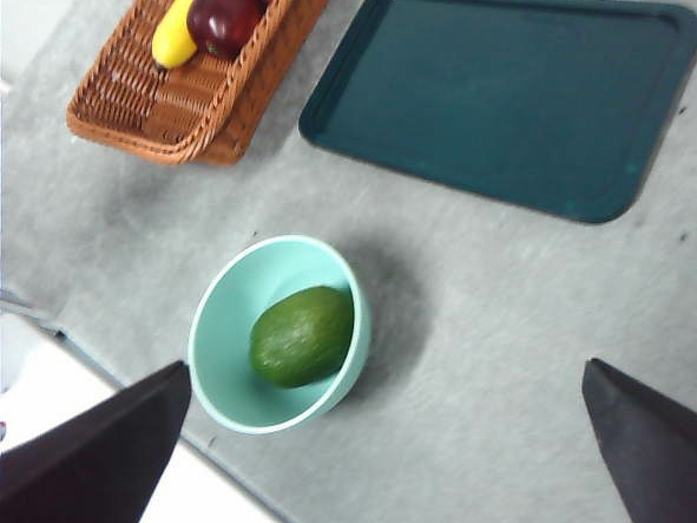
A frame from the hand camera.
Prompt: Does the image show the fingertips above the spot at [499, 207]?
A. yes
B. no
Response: B

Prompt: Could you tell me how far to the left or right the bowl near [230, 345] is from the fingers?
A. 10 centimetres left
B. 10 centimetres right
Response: A

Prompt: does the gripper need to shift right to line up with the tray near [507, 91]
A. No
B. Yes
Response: B

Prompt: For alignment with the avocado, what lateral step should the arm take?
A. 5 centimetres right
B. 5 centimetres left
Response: B

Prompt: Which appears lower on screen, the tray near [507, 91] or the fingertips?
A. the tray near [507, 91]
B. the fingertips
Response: B

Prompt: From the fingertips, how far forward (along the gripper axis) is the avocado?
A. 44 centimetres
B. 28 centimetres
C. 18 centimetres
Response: C

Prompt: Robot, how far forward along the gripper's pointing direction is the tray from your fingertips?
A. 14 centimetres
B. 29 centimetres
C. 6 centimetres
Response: B

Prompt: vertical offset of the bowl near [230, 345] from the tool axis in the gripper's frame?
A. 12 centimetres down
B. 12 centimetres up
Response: A

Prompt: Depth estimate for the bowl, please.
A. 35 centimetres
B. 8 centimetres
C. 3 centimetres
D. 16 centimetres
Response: A

